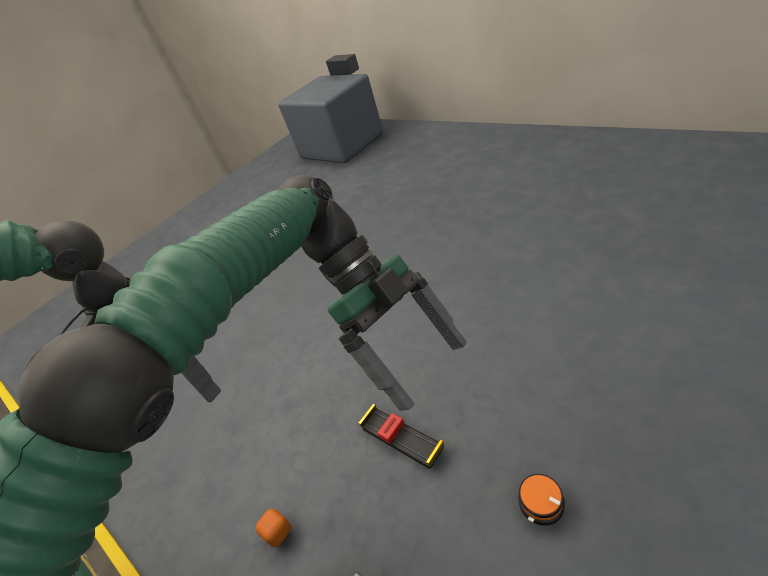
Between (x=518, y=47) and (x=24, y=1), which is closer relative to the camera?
(x=518, y=47)

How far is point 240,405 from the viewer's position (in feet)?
3.320

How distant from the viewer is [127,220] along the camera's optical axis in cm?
305.3

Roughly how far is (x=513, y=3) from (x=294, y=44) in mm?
1155

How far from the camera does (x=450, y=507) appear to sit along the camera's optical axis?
0.733m

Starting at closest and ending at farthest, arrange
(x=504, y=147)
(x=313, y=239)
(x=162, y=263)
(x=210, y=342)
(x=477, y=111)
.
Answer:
1. (x=162, y=263)
2. (x=313, y=239)
3. (x=210, y=342)
4. (x=504, y=147)
5. (x=477, y=111)

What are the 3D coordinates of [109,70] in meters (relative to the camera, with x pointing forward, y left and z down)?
(2.759, 1.683, -1.334)

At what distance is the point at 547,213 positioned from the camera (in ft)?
4.019

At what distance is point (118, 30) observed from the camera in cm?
274.4

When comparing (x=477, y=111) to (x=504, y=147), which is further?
(x=477, y=111)

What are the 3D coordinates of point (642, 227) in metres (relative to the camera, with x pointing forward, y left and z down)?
(1.089, -0.625, -0.146)

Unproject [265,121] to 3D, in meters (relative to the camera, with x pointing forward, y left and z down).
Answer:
(2.787, 0.734, -1.031)

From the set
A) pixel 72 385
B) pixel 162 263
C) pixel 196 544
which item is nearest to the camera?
pixel 72 385

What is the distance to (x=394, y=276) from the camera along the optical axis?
0.540 m

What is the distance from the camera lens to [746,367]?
0.772 meters

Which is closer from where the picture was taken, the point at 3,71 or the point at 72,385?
the point at 72,385

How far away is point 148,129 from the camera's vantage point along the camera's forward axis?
9.884 feet

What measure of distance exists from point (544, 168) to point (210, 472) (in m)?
1.224

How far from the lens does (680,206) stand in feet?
3.633

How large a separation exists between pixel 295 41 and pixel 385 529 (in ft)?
7.251

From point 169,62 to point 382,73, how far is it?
1.812 meters

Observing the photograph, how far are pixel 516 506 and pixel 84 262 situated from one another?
69.5 centimetres

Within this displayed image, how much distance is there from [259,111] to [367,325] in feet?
8.546
